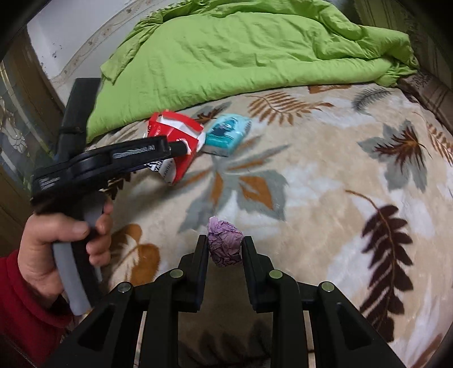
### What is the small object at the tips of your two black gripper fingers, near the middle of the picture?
a crumpled purple wad

### Tell me the width of the crumpled purple paper wad at (225, 245) in the real world. [meters]
0.022

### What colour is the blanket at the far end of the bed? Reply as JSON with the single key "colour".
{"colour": "green"}

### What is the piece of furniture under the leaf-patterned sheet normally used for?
sleeping or resting

